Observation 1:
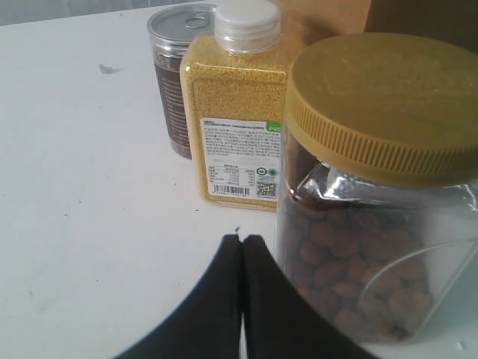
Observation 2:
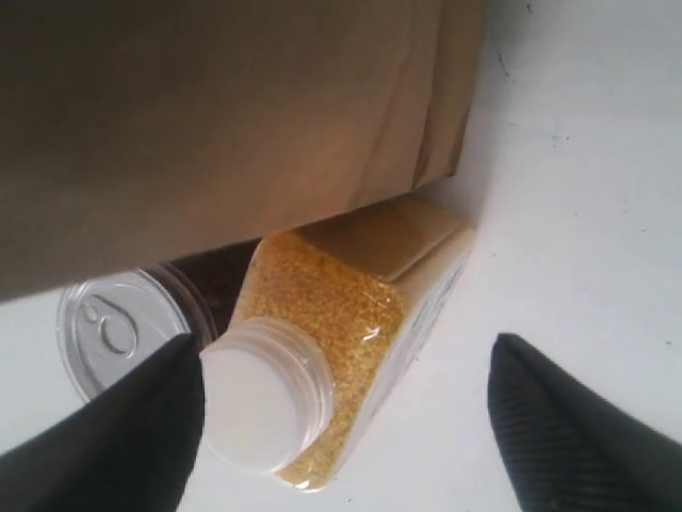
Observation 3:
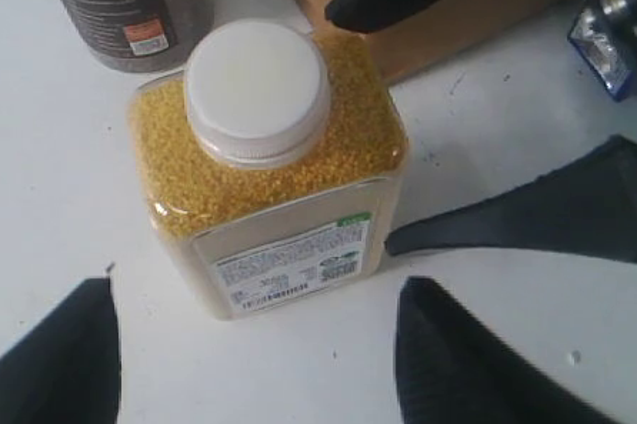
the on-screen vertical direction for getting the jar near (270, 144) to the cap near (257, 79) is up
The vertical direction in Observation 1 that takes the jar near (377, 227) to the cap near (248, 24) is up.
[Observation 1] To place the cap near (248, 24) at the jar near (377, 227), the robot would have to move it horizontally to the right in the image.
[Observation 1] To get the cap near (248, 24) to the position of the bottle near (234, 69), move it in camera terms 0.01 m to the left, 0.02 m down and 0.01 m forward.
